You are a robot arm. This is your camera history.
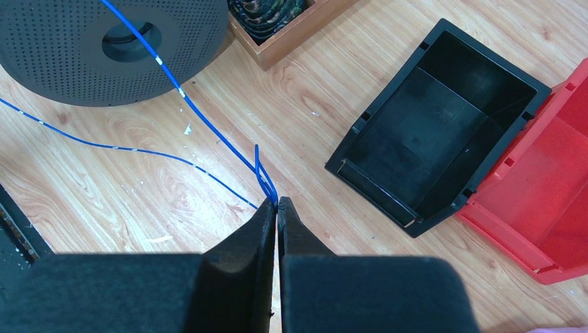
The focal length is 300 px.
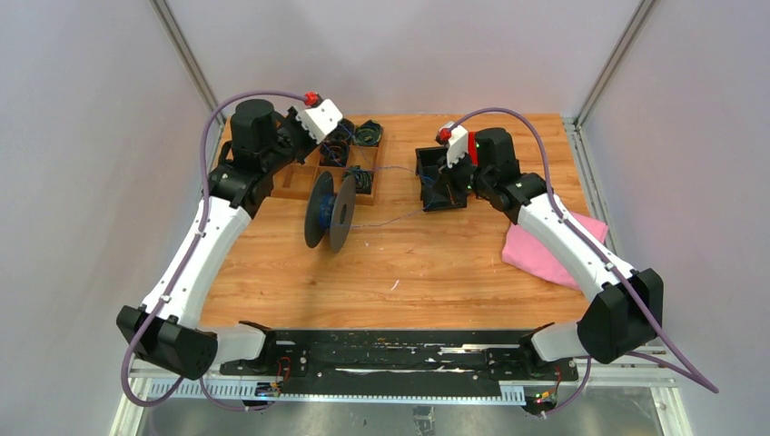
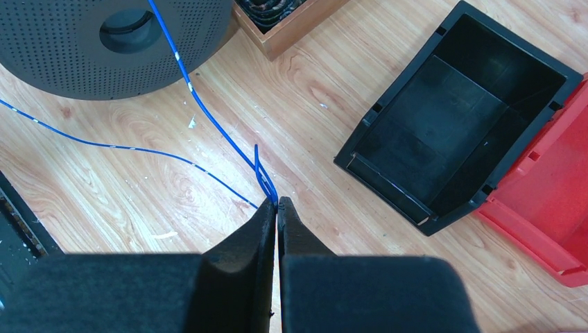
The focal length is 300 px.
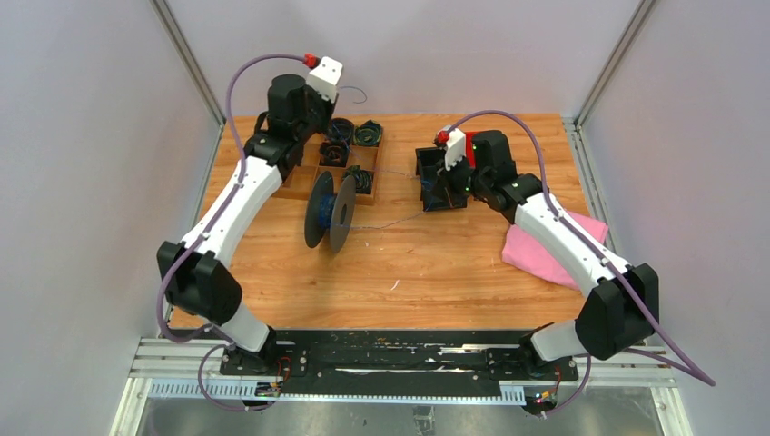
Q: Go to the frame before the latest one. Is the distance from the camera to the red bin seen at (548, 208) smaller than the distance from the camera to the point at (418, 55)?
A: No.
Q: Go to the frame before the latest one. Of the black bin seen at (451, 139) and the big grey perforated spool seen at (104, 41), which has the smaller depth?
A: big grey perforated spool
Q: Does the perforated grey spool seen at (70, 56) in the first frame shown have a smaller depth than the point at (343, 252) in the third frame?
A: Yes.
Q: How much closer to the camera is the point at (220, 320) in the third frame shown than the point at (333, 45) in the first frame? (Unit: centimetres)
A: 32.9
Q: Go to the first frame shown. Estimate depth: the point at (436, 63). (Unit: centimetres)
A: 33.1
